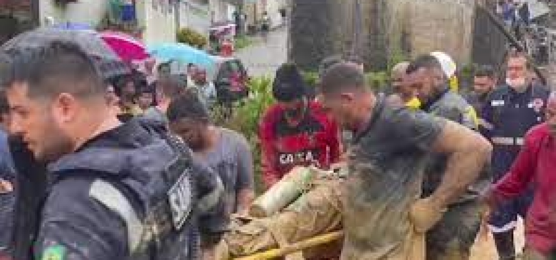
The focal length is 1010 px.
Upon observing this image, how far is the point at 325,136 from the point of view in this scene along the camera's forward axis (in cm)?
646

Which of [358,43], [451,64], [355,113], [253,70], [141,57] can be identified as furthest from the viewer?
[253,70]

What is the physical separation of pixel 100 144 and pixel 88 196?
151mm

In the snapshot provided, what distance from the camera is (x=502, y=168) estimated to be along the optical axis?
8.19 metres

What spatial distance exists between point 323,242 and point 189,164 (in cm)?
263

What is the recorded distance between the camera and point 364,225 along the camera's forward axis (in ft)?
16.0

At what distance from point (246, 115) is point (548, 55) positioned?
14446 mm

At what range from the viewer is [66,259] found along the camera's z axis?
2.00 m

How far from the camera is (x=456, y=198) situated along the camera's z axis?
494cm

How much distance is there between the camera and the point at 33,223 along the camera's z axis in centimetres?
227

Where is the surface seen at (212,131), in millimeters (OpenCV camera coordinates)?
(-343, 6, 5332)

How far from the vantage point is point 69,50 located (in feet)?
7.01

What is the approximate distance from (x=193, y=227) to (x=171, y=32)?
22.8m

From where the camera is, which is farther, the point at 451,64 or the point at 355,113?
the point at 451,64

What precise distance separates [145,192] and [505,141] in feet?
21.6

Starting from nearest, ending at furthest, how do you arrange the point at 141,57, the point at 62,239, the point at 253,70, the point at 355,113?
1. the point at 62,239
2. the point at 355,113
3. the point at 141,57
4. the point at 253,70

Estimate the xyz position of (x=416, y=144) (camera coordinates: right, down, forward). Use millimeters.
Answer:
(649, 67, 4738)

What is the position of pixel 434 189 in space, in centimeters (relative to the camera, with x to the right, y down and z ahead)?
(79, 30, 510)

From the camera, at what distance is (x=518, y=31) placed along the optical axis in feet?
92.8

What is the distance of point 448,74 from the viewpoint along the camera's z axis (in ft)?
24.3

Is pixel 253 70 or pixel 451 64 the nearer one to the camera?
pixel 451 64

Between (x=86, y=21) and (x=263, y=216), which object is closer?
(x=263, y=216)

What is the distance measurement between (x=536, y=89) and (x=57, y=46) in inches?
264
